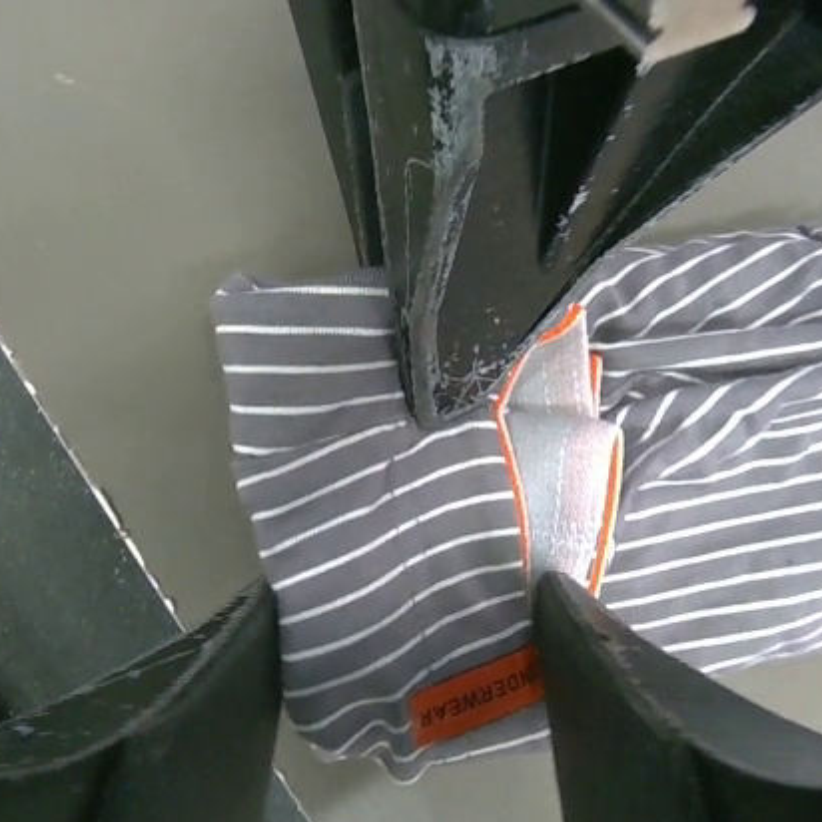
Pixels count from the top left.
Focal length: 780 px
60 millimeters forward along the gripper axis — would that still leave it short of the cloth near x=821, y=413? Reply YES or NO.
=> NO
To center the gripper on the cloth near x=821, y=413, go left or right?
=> right
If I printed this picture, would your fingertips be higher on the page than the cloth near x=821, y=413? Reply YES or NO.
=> NO
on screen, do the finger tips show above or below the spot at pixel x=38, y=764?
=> above
